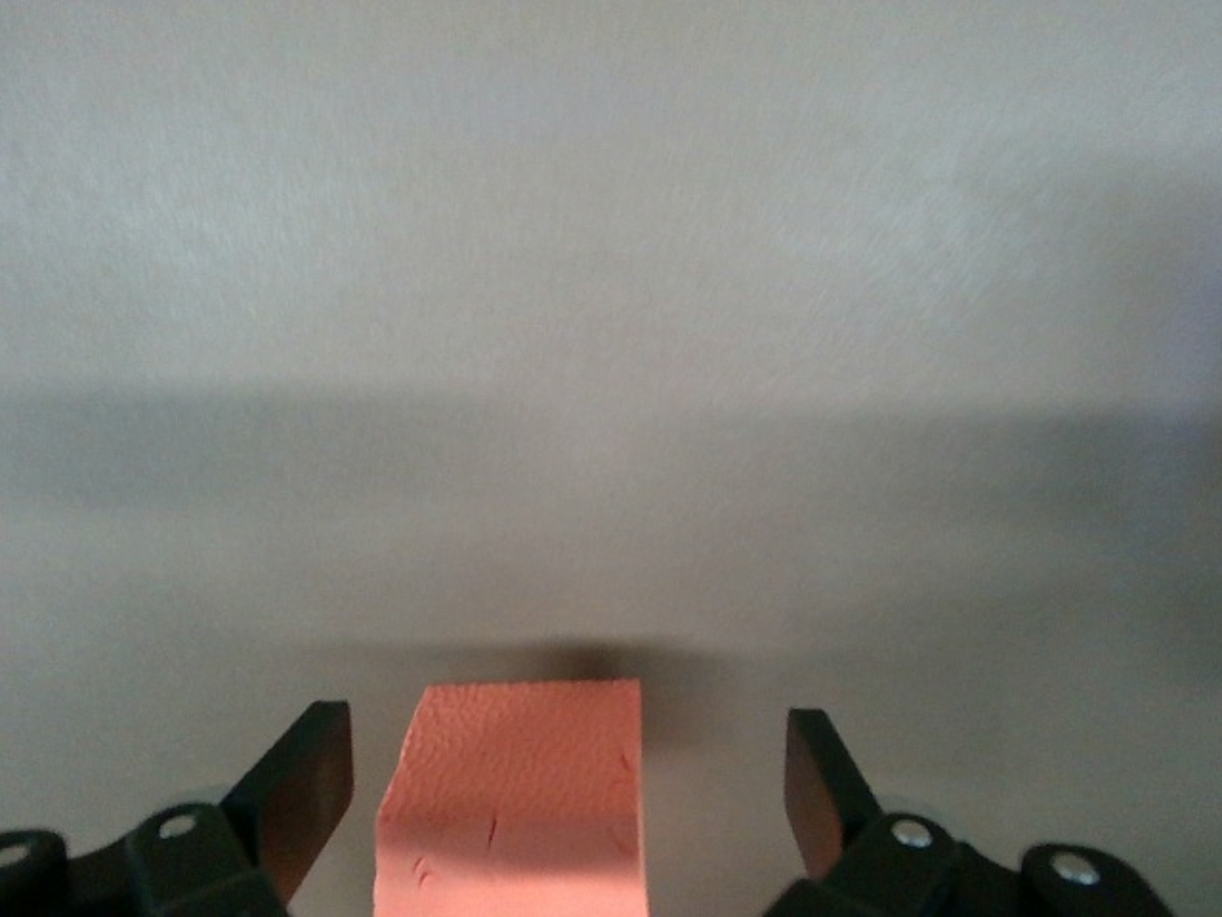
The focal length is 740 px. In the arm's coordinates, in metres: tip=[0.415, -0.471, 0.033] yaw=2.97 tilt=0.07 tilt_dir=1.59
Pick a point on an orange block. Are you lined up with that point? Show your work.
Orange block: at (510, 803)
Going straight down, the gripper lands at: (570, 746)
Gap right in the picture ≈ -0.012 m
Gap up in the picture ≈ -0.003 m
Picture right, in the arm's axes = (cos(yaw), sin(yaw)) = (cos(2.97), sin(2.97)) = (-0.985, 0.171)
Picture up, in the arm's axes = (-sin(yaw), cos(yaw)) = (-0.171, -0.985)
Move = gap right × picture right + gap up × picture up = -0.012 × (-0.985, 0.171) + (-0.003) × (-0.171, -0.985) = (0.012, 0.001) m
Target = tip + move = (0.415, -0.471) + (0.012, 0.001) = (0.427, -0.470) m
Distance to move = √(0.012² + 0.001²) = 0.012 m
Lined up (within 0.02 m)? 0.012 < 0.02, so yes
